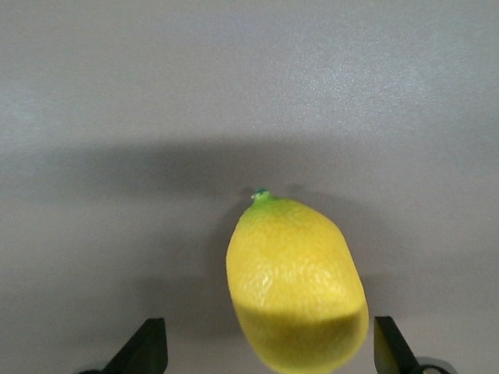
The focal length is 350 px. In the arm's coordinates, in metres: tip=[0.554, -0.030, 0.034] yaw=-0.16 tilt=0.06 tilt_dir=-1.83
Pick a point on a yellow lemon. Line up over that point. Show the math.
Yellow lemon: pixel (292, 288)
Going straight down, the gripper lands at: (270, 322)
Gap right in the picture ≈ 0.010 m
Gap up in the picture ≈ 0.024 m
Picture right, in the arm's axes = (cos(yaw), sin(yaw)) = (cos(-0.16), sin(-0.16)) = (0.987, -0.159)
Picture up, in the arm's axes = (-sin(yaw), cos(yaw)) = (0.159, 0.987)
Move = gap right × picture right + gap up × picture up = 0.010 × (0.987, -0.159) + 0.024 × (0.159, 0.987) = (0.014, 0.022) m
Goal = tip + move = (0.554, -0.030) + (0.014, 0.022) = (0.568, -0.008) m
Distance to move = √(0.014² + 0.022²) = 0.026 m
Lined up before the move (within 0.02 m)? 0.026 ≥ 0.02, so no
